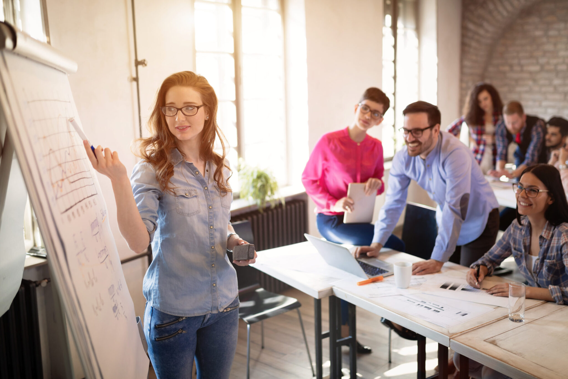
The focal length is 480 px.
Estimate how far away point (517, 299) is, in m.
1.747
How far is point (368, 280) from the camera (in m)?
2.201
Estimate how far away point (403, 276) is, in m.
2.094
